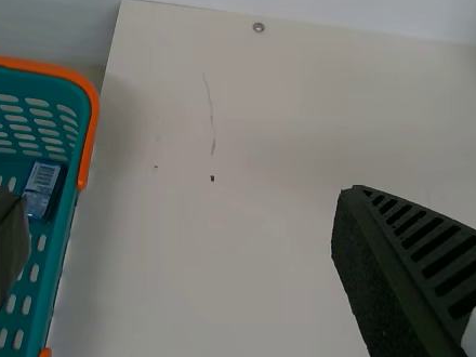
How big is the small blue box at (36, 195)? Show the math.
True size ≈ 7.0 cm
Edges: (30, 216), (48, 164)
Size in pixels = sqrt((48 - 30)^2 + (216 - 164)^2) = 55 px
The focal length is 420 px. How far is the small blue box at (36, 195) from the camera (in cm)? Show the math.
Distance from the camera = focal length * true size / size in pixels = 420 * 7.0 / 55 = 53.5 cm
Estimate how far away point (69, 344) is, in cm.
35.1
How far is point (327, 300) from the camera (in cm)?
38.6
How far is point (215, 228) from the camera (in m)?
0.405
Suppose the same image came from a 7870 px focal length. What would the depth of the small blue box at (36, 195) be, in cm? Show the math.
Distance from the camera = focal length * true size / size in pixels = 7870 * 7.0 / 55 = 1001.6 cm
